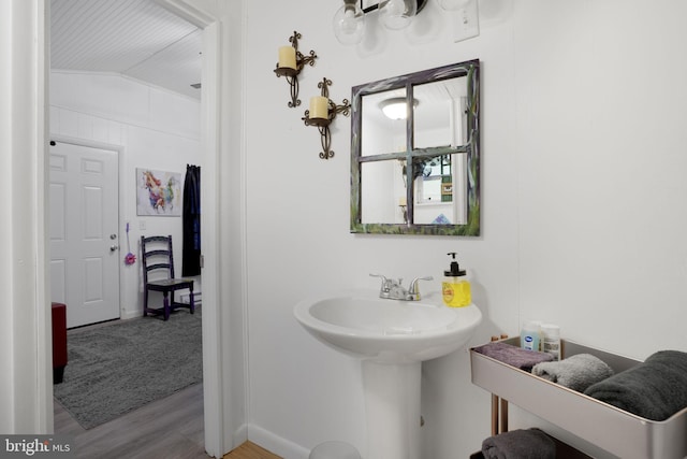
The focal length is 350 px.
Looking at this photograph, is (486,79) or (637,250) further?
(486,79)

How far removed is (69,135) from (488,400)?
446 centimetres

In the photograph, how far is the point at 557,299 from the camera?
108 centimetres

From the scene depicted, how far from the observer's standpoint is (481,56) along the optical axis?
1.20 meters

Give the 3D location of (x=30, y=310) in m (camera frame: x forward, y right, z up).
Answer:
(1.12, -1.02, -0.26)

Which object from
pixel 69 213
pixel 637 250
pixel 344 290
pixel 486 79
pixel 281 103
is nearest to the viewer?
pixel 637 250

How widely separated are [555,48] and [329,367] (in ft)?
4.84

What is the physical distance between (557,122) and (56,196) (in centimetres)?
440

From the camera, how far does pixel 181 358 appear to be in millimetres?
2932

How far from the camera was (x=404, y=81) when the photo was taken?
1.36 metres

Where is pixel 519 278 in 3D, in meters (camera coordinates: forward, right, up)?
(1.14, 0.58, -0.16)

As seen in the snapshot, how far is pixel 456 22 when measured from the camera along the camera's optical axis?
1242 mm

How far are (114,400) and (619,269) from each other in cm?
278

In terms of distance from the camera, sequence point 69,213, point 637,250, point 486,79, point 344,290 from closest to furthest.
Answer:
point 637,250 → point 486,79 → point 344,290 → point 69,213

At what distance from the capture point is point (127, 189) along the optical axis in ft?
13.4

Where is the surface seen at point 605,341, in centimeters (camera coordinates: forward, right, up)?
(100, 76, -32)

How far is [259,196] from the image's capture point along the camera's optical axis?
181 cm

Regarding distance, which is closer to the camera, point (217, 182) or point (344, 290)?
point (344, 290)

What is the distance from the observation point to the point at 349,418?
4.95 ft

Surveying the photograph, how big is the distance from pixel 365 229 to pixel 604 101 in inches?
34.7

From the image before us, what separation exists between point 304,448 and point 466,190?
1.41 meters

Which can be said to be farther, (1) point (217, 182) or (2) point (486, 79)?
(1) point (217, 182)

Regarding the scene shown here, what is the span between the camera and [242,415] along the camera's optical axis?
185 cm
